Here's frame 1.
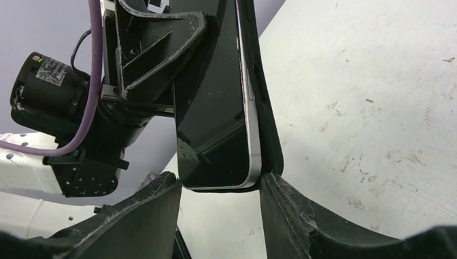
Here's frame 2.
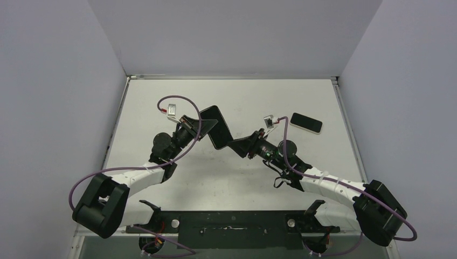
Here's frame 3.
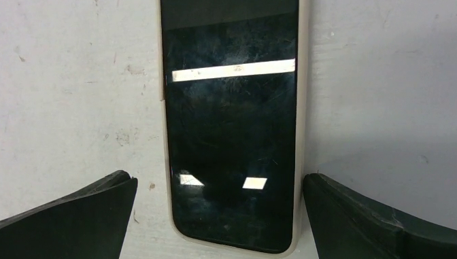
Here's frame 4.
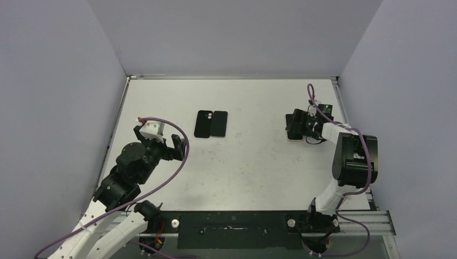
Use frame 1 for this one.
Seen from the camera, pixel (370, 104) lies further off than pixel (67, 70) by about 10.9 cm.
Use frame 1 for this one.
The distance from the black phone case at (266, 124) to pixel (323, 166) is 26.9 cm.
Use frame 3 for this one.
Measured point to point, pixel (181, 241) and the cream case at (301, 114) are 11.3 cm apart.
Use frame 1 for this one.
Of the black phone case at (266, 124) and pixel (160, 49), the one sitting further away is pixel (160, 49).
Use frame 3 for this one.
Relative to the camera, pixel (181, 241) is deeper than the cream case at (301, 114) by 4.6 cm.
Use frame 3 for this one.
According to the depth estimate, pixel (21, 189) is 23.3 cm from the camera.
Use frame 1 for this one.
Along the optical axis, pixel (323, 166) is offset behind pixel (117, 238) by 31.5 cm.
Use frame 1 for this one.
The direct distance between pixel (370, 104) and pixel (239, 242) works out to 26.0 cm.
